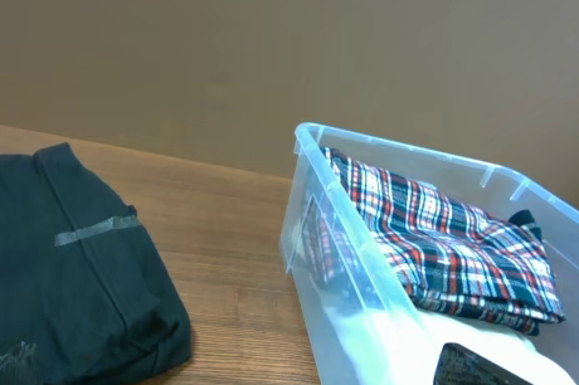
Is the black garment at (11,282) less than 14 cm from where the fingers end?
[1] No
[2] Yes
1
Is the plaid cloth at (468,261) less than 46 cm from where the fingers end?
[1] Yes
[2] No
1
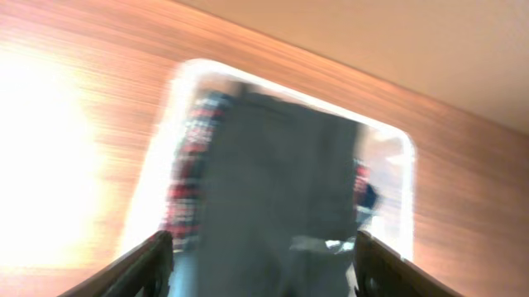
Is the plaid cloth at (180,222) less than 10 cm from where the fingers end?
[1] No
[2] Yes
1
Is the black garment at (279,173) less than 30 cm from where the fingers end?
[1] Yes
[2] No
1
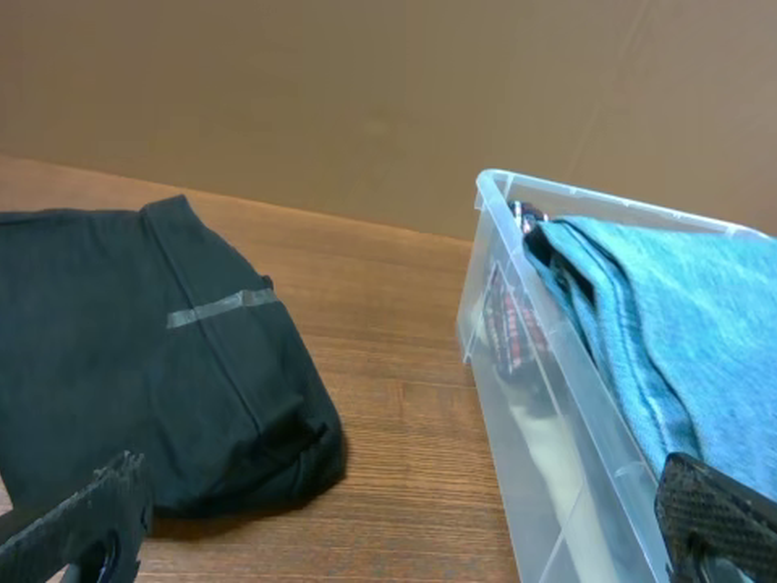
Is the black garment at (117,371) less than 41 cm from where the fingers end?
[1] Yes
[2] No
1
Is the container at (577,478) less than 6.2 cm from where the fingers end?
[1] No
[2] Yes
1
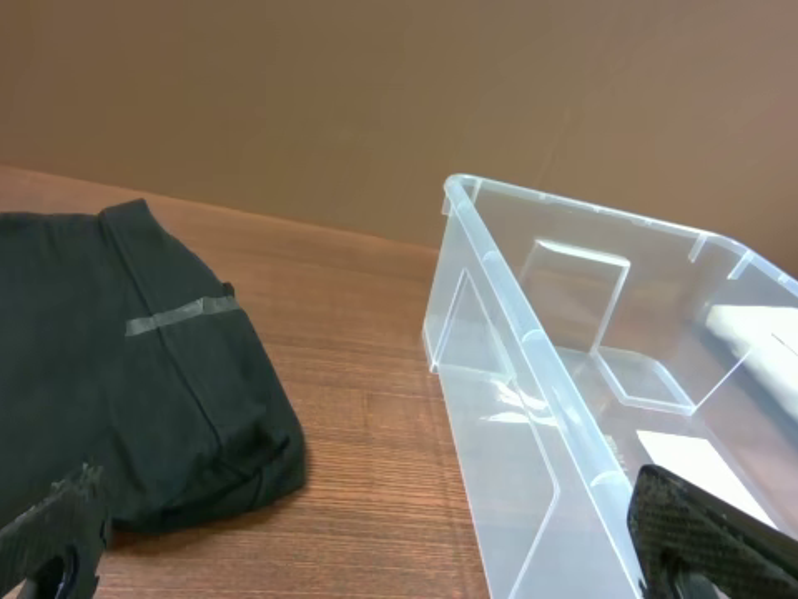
Is the black garment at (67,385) less than 20 cm from where the fingers end?
[1] Yes
[2] No
2
